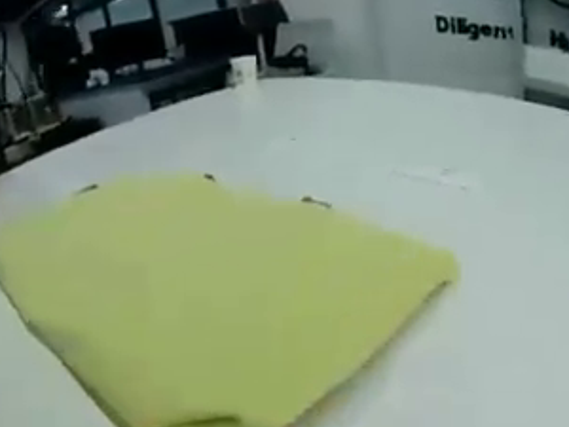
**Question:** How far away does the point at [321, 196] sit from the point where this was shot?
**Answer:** 352 mm.

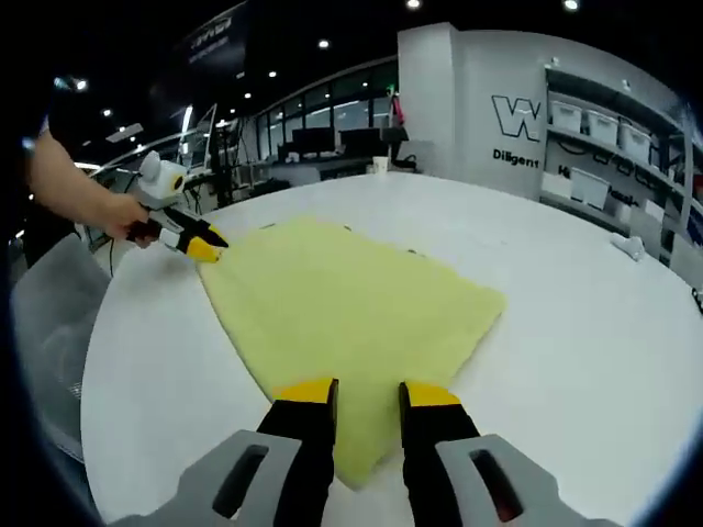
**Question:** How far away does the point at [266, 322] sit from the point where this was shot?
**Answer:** 185 mm.

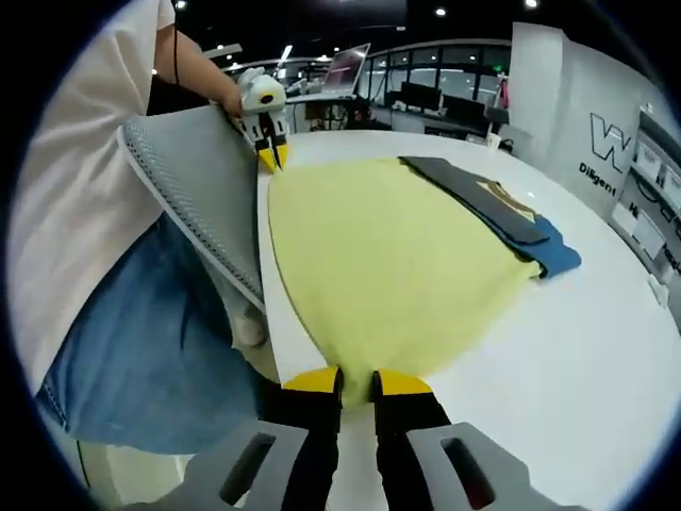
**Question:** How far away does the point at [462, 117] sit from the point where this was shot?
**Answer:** 2697 mm.

